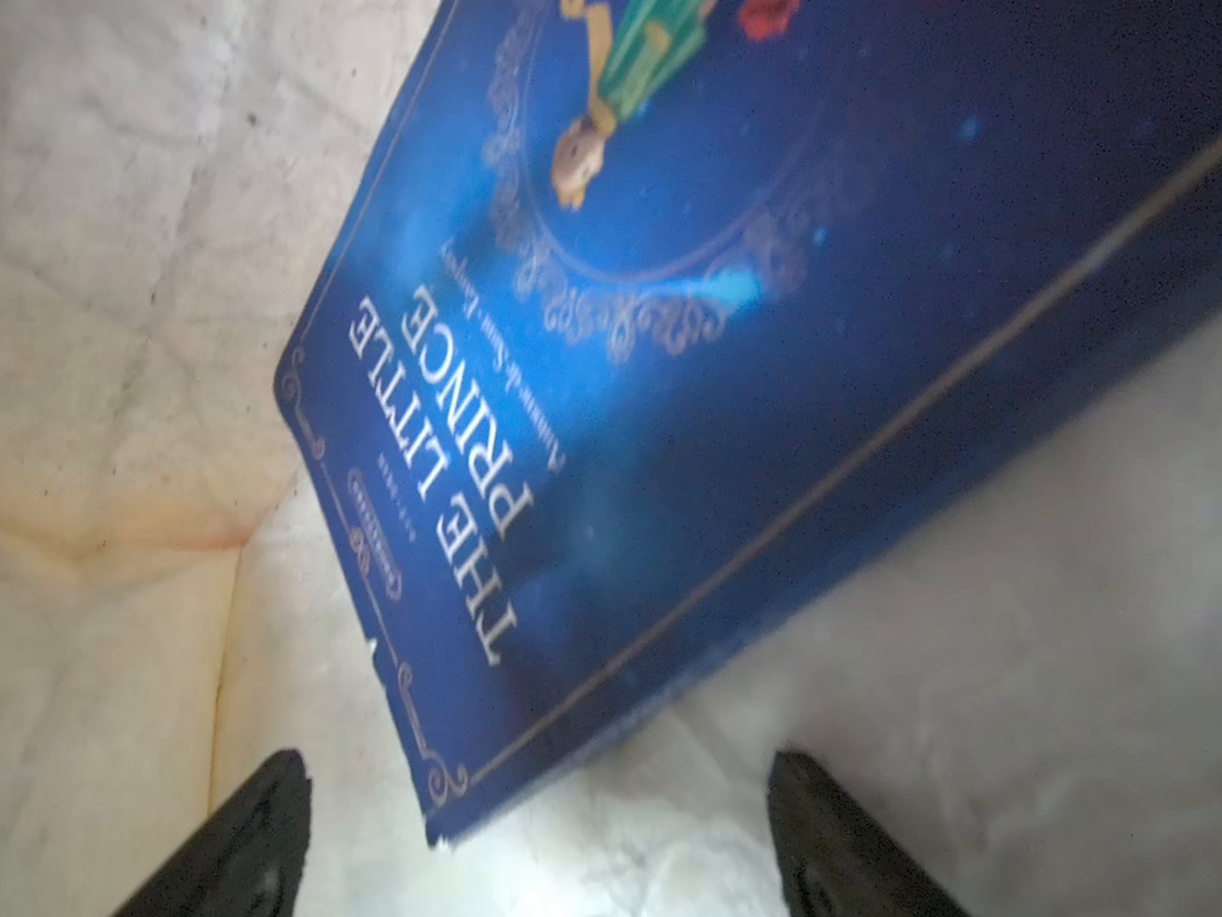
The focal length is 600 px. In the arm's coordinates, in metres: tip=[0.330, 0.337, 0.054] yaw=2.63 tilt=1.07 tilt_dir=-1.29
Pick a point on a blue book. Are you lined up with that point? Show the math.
Blue book: at (760, 343)
Going straight down, the gripper lands at: (636, 767)
Gap right in the image ≈ 0.036 m
Gap up in the image ≈ 0.063 m
Image right, in the arm's axes = (cos(yaw), sin(yaw)) = (cos(2.63), sin(2.63)) = (-0.872, 0.490)
Image up, in the arm's axes = (-sin(yaw), cos(yaw)) = (-0.490, -0.872)
Move = gap right * image right + gap up * image up = 0.036 * (-0.872, 0.490) + 0.063 * (-0.490, -0.872) = (-0.062, -0.037) m
Target = tip + move = (0.330, 0.337) + (-0.062, -0.037) = (0.268, 0.300) m
Distance to move = sqrt((-0.062)^2 + (-0.037)^2) = 0.072 m
Lined up (within 0.02 m)? 0.072 >= 0.02, so no
